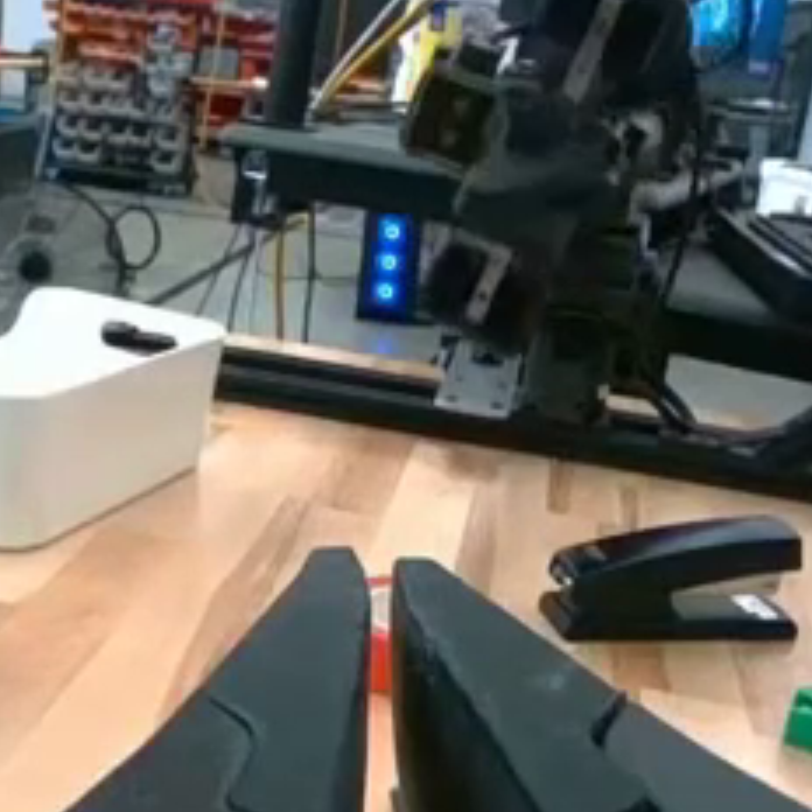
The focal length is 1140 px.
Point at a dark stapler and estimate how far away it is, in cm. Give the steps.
Position in the image: (652, 586)
Edges: (670, 526), (670, 638)
Size in pixels = 638 - 526 = 112 px
True size ~ 5.4 cm
Distance = focal length * true size / size in pixels = 1140 * 5.4 / 112 = 55.0 cm
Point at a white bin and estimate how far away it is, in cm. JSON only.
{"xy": [82, 414], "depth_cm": 58.3}
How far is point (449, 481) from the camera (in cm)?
71.6
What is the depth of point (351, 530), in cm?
62.6
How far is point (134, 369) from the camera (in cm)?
61.6
